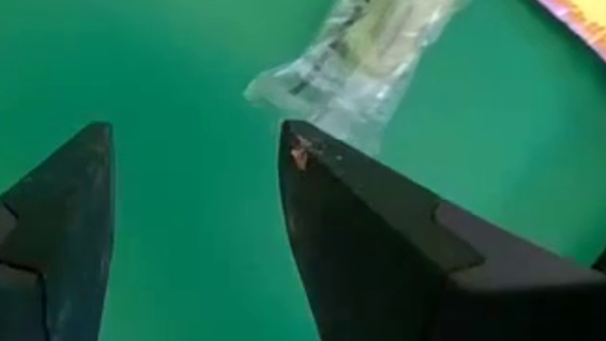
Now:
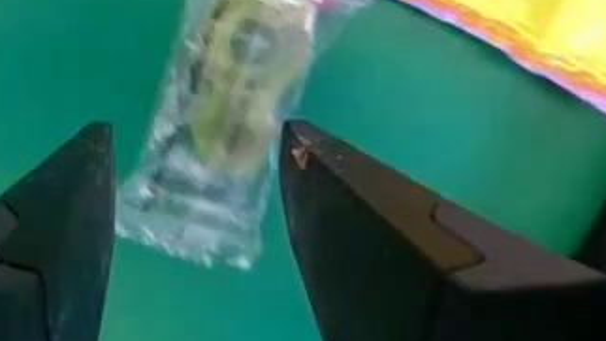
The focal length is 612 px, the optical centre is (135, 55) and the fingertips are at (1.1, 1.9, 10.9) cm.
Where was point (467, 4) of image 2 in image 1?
[577, 4]
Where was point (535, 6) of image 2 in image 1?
out of view
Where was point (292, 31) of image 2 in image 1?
out of view
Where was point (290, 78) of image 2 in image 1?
[437, 15]
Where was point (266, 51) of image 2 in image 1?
out of view
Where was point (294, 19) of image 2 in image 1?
out of view
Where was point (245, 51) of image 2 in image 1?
out of view
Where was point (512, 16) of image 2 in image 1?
out of view
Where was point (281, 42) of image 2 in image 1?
out of view
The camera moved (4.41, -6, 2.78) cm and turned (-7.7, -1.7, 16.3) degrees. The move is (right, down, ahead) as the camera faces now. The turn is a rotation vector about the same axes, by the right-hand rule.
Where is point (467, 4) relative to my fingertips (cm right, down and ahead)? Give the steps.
Match in image 1: (577, 4)
Lens distortion: small
Corrected for the turn = (577, 4) rotated by (7.7, 1.7, -16.3) degrees = (575, -215)
Parallax in y = -215 - 4 = -219 px
Pixels from centre = -215 - 55 = -270 px
Depth = (focal length * move down - pixels from centre * move ahead) / parallax = (612 * (-6) - (-270) * 2.78) / (-219) = (-3672 - (-750.6)) / (-219) = -2921.4 / (-219) = 13.3 cm
Right of the camera = (x - centre x) * depth / focal length = (467 - 135) * 13.3 / 612 = 7.2 cm
Down from the camera = (y - centre y) * depth / focal length = (4 - 55) * 13.3 / 612 = -1.1 cm
Offset = (right, down, depth) - fingertips = (7.2, -1.1, 13.3) - (1.1, 1.9, 10.9) = (6.1, -3.0, 2.4) cm
Is that point where the fingertips would close? no
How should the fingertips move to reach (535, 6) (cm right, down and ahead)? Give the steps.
Match in image 1: out of view, so can't triangulate
Depth by eye: about 12.8 cm
Right of the camera = (x - centre x) * depth / focal length = (535 - 135) * 12.8 / 612 = 8.4 cm
Down from the camera = (y - centre y) * depth / focal length = (6 - 55) * 12.8 / 612 = -1.0 cm
Offset = (right, down, depth) - fingertips = (8.4, -1.0, 12.8) - (1.1, 1.9, 10.9) = (7.3, -2.9, 1.9) cm
Is that point where the fingertips would close? no
